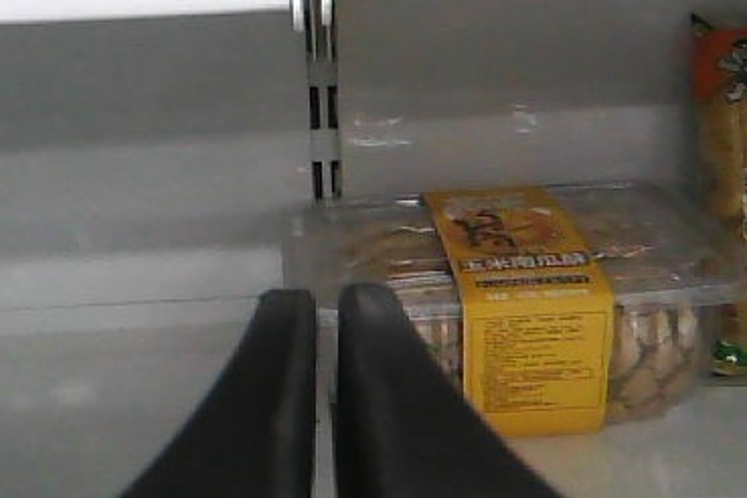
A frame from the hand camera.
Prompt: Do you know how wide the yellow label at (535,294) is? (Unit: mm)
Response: That'd be about 73 mm.

